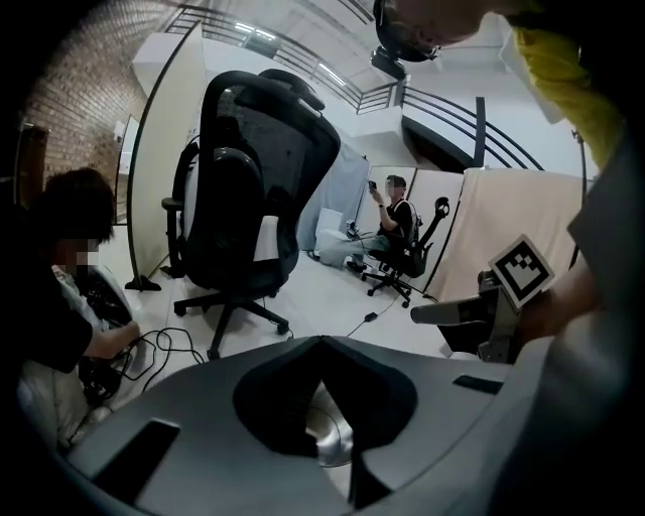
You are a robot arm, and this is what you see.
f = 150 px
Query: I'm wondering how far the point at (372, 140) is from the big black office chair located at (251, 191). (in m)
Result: 3.12 m
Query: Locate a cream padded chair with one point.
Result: Not found
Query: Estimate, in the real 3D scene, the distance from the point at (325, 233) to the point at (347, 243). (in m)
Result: 0.38 m
